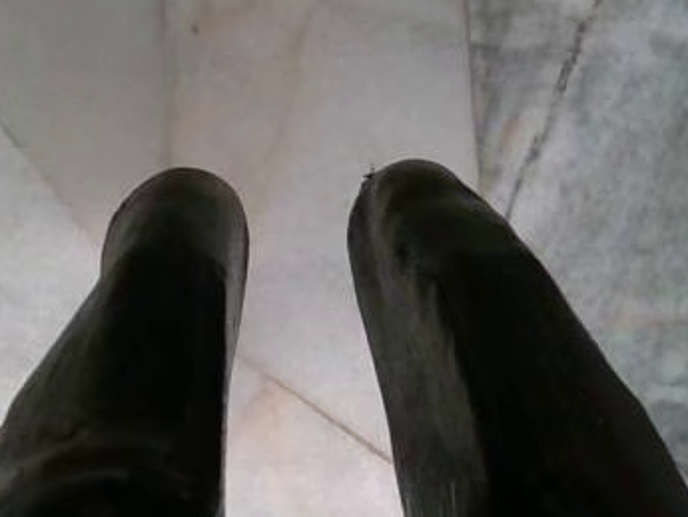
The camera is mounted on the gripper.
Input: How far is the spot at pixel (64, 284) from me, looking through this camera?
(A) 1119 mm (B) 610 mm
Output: B
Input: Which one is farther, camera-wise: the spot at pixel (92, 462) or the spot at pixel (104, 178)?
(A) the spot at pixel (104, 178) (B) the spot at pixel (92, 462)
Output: A
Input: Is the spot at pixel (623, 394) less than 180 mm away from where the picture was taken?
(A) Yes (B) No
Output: A
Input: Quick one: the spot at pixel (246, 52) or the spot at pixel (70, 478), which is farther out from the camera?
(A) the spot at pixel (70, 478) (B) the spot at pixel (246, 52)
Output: B
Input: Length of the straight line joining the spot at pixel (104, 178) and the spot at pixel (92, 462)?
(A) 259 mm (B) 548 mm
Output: B
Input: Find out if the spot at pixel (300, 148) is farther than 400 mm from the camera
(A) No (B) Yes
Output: B
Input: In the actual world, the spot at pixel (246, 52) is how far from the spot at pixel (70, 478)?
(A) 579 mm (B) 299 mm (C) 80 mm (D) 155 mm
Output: A
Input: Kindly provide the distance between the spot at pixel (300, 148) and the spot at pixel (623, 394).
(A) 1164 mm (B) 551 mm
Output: B
